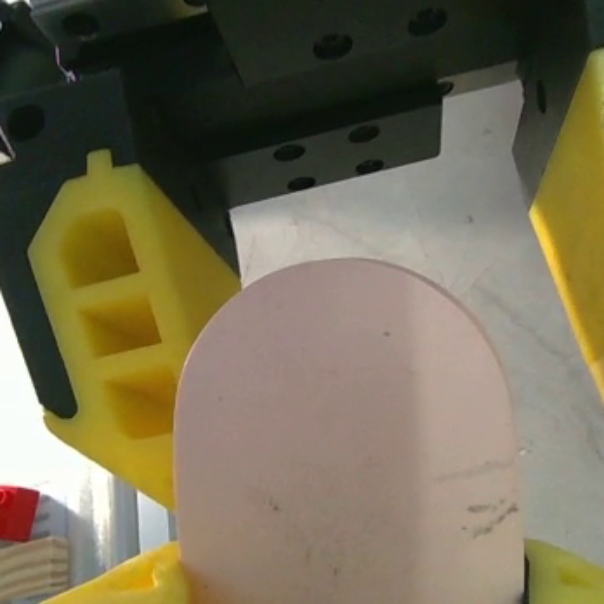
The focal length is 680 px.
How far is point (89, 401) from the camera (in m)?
0.100
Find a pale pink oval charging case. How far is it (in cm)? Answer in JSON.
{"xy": [347, 512], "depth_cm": 7.6}
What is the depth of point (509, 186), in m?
0.395
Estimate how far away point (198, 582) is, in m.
0.079
